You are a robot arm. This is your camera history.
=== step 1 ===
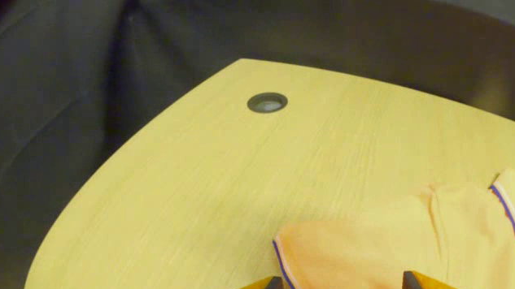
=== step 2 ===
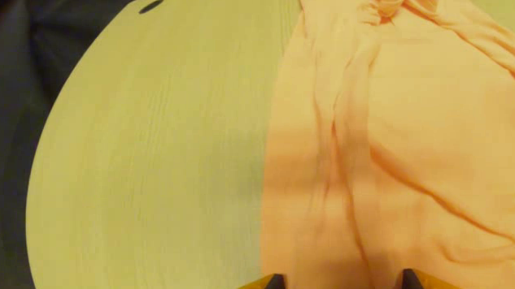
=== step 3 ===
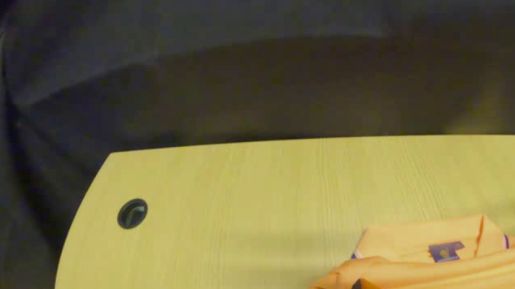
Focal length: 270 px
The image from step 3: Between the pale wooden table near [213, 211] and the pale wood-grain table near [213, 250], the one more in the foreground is the pale wood-grain table.
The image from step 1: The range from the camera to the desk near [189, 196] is 24.8 centimetres.
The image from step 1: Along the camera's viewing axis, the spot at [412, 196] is 21.1 centimetres out.
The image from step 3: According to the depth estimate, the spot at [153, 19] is 31.9 centimetres from the camera.
